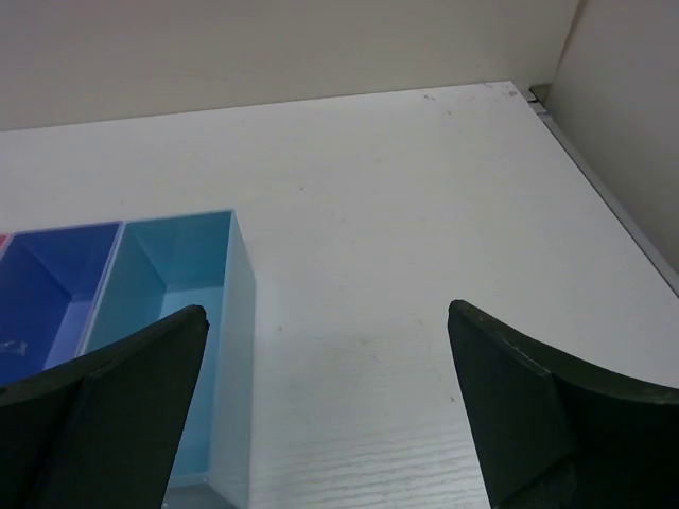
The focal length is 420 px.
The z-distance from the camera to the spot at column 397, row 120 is 47.1 cm.
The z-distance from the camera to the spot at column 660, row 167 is 37.2 cm.
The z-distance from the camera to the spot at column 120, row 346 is 10.2 cm.
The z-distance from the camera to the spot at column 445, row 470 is 23.1 cm.
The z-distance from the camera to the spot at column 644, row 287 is 30.6 cm.
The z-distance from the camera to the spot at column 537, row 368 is 8.5 cm.
